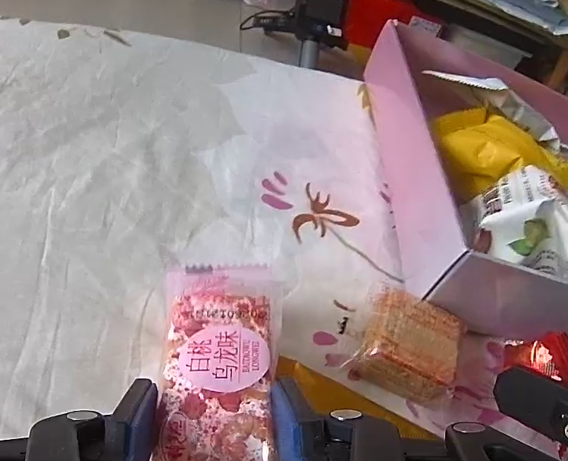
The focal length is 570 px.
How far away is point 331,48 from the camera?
42.52 inches

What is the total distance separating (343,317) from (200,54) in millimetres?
187

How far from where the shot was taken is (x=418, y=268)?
244 millimetres

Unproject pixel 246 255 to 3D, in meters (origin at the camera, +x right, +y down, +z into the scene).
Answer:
(-0.016, 0.011, 0.241)

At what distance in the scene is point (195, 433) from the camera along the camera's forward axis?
12.8cm

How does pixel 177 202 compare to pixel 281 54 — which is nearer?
pixel 177 202

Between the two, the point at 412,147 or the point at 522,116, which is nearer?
the point at 412,147

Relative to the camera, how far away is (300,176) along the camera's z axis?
0.939 feet

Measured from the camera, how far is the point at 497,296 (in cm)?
23.0

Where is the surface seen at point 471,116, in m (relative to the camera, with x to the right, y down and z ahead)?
(0.105, -0.064, 0.300)

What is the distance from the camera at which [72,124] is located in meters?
0.256

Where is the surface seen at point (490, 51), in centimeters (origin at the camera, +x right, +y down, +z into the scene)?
(47.3, -40.3, 118.1)

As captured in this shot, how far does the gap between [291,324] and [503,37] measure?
1.130 m

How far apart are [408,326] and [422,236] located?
0.046m

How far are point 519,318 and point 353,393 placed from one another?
3.66 inches

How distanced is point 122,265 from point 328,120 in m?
0.163

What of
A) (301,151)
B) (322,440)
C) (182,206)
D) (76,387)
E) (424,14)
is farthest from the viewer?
(424,14)

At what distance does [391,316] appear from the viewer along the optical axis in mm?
220

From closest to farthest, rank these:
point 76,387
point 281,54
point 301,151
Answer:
point 76,387, point 301,151, point 281,54

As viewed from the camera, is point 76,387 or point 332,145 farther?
point 332,145

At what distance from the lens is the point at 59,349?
185mm

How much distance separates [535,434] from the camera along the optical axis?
0.227 metres

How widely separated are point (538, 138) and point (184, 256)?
0.245 metres
